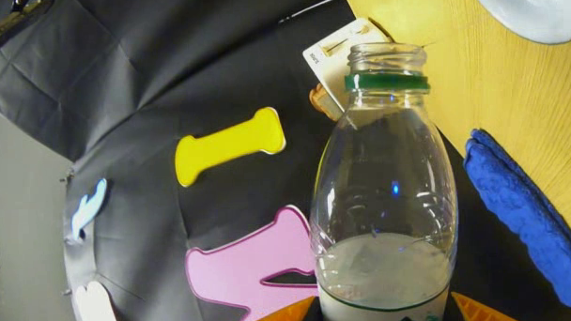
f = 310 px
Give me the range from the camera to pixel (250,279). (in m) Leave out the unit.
0.511
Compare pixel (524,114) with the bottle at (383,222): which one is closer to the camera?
bottle at (383,222)
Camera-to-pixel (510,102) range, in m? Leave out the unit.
0.195
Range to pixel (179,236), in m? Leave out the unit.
0.648
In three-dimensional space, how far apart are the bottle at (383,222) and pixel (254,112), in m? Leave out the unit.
0.702
